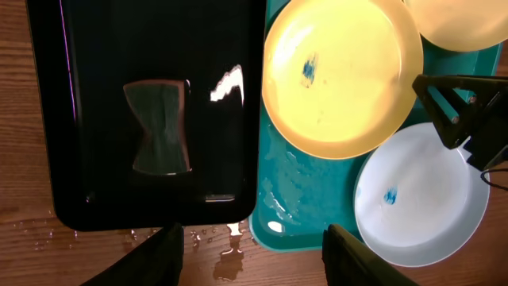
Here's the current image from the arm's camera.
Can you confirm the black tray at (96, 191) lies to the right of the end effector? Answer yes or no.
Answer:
No.
